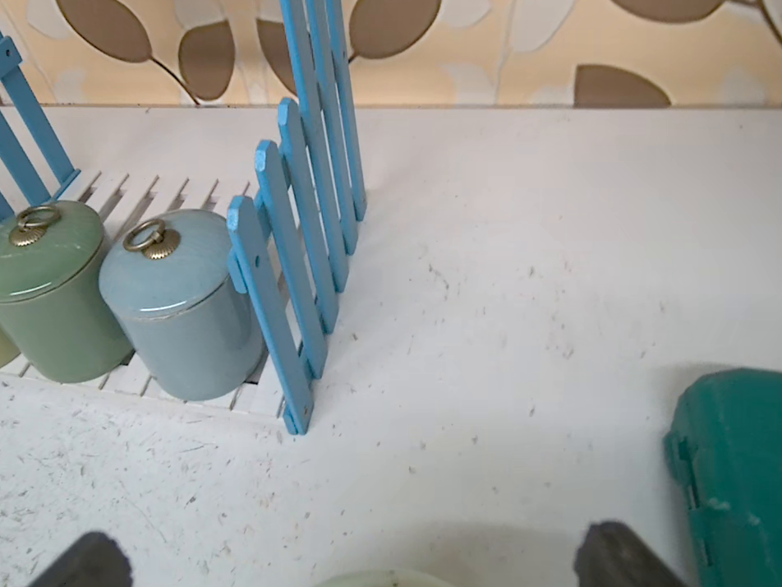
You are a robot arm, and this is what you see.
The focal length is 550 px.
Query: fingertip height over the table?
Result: about 0.216 m
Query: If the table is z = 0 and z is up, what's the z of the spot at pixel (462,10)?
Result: about 0.083 m
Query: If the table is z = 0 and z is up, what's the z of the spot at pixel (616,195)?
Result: about 0.000 m
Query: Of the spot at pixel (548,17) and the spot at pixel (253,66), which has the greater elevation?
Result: the spot at pixel (548,17)
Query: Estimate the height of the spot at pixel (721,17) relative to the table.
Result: about 0.070 m
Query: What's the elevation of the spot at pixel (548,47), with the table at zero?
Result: about 0.045 m
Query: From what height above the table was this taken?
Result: about 0.318 m
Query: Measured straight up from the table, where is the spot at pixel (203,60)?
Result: about 0.040 m
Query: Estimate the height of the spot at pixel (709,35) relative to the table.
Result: about 0.054 m
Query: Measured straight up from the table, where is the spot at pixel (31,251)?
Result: about 0.113 m
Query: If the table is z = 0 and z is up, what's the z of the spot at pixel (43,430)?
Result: about 0.000 m
